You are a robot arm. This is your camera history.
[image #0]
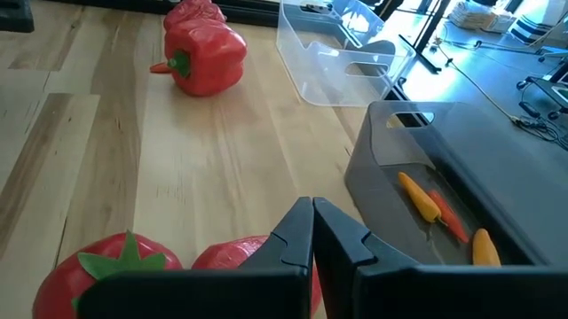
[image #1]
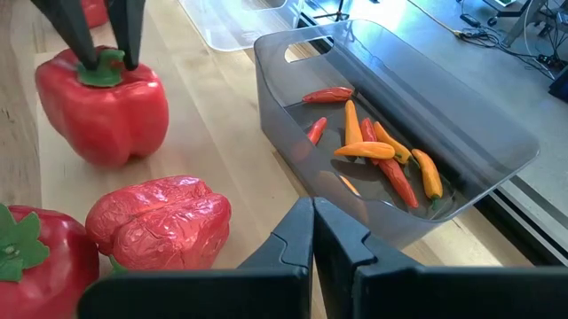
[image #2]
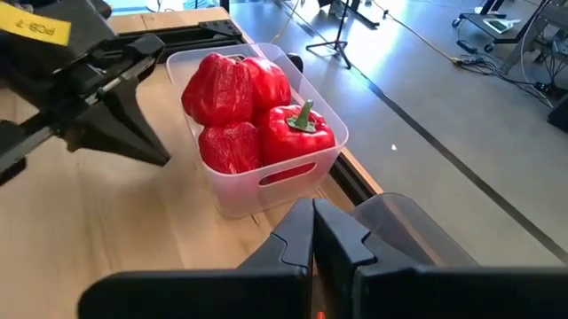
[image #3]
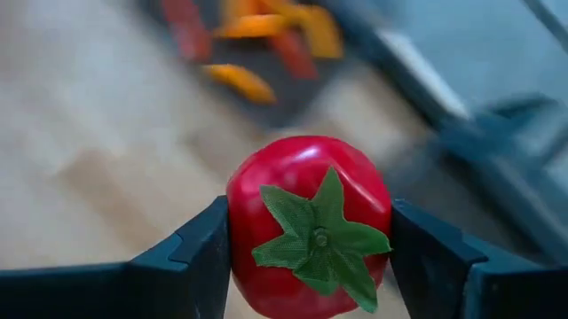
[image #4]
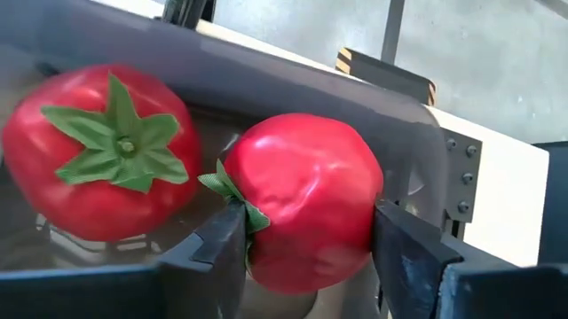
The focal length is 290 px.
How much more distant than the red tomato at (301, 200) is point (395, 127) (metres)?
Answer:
0.10 meters
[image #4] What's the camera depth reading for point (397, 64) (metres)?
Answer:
1.26 meters
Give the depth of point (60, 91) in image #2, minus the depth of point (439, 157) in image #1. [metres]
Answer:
-0.05 meters
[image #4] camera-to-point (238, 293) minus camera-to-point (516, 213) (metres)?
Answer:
-0.16 meters
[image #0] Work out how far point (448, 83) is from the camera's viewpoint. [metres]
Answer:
2.72 meters
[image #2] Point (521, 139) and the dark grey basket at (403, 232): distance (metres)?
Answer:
2.22 meters
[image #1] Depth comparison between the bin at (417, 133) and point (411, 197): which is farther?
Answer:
the bin at (417, 133)
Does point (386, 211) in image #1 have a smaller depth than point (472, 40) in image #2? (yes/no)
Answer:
yes
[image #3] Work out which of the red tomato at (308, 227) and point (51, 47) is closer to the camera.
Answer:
the red tomato at (308, 227)
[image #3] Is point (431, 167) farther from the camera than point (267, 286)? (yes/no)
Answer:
yes
